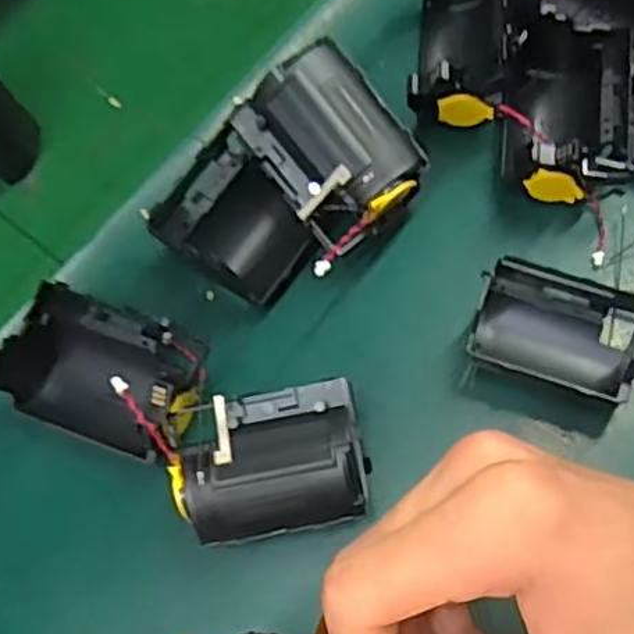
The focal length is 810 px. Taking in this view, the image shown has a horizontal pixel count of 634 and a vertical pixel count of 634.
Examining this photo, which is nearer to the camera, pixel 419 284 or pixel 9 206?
pixel 419 284

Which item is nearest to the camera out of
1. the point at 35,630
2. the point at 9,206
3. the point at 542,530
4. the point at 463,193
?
the point at 542,530

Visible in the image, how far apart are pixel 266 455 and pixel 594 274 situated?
0.161 metres

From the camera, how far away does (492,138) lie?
1.201 ft

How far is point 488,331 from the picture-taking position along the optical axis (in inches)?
13.20

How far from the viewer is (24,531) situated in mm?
335

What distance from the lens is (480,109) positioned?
361 mm

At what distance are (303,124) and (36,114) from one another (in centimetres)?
16.0

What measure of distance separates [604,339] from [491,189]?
8.3 centimetres

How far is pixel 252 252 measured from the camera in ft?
1.188

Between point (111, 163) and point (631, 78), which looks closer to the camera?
point (631, 78)

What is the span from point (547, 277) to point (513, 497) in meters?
0.186

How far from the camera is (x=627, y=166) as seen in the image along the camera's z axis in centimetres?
35.2

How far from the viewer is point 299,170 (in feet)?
1.127

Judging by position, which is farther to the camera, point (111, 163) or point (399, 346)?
point (111, 163)

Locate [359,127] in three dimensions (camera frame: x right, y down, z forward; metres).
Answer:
(0.018, -0.072, 0.329)

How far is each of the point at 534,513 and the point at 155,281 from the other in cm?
23.7

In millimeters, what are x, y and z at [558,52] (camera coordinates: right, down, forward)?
(107, -115, 364)

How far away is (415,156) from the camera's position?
0.335 metres

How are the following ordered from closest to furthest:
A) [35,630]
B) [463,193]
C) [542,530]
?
[542,530] → [35,630] → [463,193]

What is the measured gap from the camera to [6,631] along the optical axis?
12.88 inches

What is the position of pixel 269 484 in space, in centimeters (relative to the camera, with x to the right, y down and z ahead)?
(-1.7, 6.1, 29.1)

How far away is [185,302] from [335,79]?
4.39 inches
